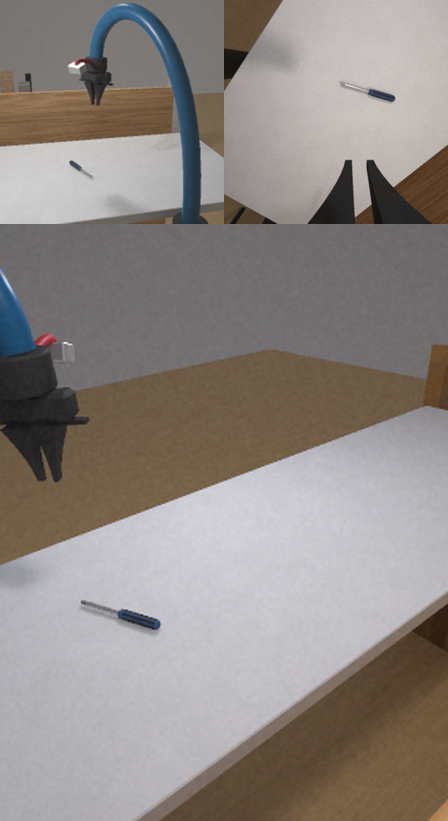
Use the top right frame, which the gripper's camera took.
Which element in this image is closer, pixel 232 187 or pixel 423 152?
pixel 423 152

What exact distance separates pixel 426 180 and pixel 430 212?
12.4cm

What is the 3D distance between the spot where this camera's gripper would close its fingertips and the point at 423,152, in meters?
0.36

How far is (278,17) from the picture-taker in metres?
0.32

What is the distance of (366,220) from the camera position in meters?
0.73

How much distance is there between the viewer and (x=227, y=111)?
400mm

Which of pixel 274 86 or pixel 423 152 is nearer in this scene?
pixel 274 86

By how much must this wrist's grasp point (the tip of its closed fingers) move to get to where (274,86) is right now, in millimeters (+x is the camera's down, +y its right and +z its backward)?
(-116, -178, -230)

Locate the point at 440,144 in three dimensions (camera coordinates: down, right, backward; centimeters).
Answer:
(9.3, 30.5, -39.2)

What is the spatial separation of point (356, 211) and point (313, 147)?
28.9cm

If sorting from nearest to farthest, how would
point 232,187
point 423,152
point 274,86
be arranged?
point 274,86, point 423,152, point 232,187

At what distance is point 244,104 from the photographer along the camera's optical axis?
1.285ft

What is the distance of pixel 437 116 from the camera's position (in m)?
0.37

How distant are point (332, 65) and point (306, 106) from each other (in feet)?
0.41

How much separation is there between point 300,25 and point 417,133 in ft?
1.33

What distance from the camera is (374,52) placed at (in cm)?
33.0

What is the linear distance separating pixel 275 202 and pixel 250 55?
1.523 feet

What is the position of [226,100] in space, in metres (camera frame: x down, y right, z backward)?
(-0.030, -0.283, -0.391)

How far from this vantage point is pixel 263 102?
1.268ft

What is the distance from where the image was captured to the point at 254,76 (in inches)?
14.42

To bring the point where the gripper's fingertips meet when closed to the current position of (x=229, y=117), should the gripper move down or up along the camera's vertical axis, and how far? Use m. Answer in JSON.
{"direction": "up", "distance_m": 0.037}

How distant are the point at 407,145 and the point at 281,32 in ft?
1.44

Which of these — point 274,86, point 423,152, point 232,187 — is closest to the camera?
point 274,86

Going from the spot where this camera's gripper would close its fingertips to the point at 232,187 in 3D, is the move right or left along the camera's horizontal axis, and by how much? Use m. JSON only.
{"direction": "left", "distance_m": 0.355}

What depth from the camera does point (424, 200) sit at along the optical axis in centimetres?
55.9

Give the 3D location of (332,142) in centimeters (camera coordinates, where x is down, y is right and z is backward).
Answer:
(8.7, -0.9, -41.1)
